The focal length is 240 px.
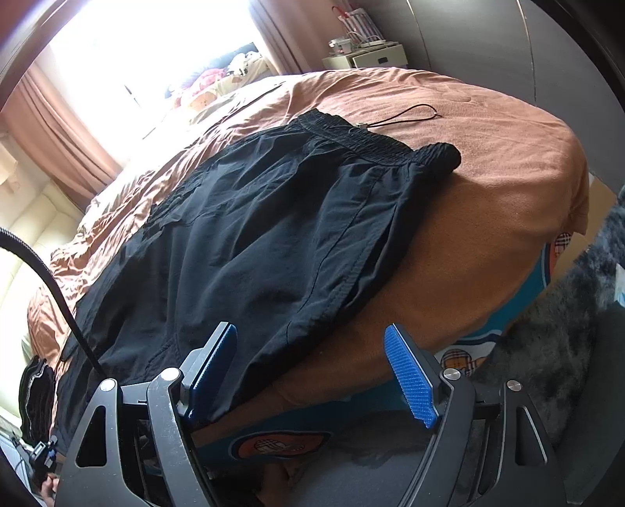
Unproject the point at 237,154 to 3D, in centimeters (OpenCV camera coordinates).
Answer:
(-10.1, -14.8, 30.2)

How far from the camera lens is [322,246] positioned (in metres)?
0.167

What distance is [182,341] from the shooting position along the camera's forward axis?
0.161 meters

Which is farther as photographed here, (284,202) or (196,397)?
(284,202)

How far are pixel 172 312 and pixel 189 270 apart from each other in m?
0.041

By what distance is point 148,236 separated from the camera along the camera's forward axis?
27.0 cm

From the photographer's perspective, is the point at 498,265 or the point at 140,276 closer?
the point at 498,265

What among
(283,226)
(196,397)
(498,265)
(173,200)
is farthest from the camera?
(173,200)

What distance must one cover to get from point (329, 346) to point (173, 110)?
1749 mm

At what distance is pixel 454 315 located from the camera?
0.425 ft

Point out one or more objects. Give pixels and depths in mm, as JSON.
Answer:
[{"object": "ribbed elastic waistband", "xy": [375, 144], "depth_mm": 208}]

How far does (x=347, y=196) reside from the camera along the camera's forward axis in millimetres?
182

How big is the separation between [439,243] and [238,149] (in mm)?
284

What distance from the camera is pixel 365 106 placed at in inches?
11.66

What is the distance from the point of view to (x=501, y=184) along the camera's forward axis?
0.474 ft

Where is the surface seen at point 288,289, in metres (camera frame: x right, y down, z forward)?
(-0.016, 0.017, 0.160)

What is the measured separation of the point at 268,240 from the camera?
0.188m
